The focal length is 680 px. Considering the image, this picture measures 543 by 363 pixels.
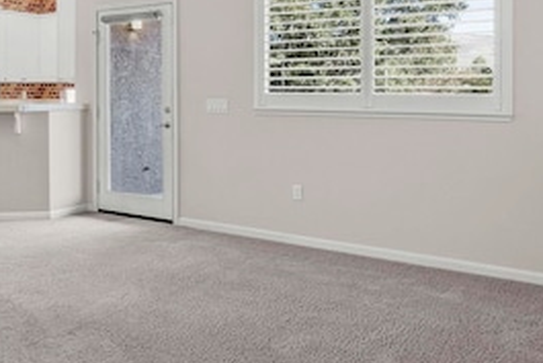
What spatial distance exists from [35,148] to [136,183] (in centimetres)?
98

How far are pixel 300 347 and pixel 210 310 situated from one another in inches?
25.2

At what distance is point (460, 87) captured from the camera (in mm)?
4631

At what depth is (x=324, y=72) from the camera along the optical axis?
16.7 ft

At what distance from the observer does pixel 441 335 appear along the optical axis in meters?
3.55

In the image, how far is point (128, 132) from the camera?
6.18 metres

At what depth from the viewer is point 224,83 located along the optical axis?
18.0 ft

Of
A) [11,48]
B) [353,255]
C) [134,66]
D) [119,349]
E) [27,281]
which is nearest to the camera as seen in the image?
[119,349]

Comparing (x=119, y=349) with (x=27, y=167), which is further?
(x=27, y=167)

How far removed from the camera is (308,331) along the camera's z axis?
349 cm

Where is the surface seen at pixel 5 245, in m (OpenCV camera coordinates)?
(-2.02, 0.50, 4.95)

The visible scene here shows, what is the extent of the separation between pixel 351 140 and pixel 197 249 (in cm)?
137

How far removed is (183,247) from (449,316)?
2.03 metres

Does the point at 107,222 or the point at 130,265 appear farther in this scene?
the point at 107,222

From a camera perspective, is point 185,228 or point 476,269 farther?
point 185,228

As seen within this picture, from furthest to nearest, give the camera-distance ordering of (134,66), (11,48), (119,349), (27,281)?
(11,48), (134,66), (27,281), (119,349)

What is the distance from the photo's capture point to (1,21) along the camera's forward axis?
329 inches

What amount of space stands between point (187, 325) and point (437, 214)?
6.75 ft

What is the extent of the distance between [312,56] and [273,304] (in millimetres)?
2044

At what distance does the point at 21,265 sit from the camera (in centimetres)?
442

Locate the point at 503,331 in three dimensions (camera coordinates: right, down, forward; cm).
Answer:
(108, 70, 367)

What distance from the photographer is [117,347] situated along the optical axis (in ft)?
10.3

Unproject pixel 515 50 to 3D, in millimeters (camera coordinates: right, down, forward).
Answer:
(1456, -822, 4427)
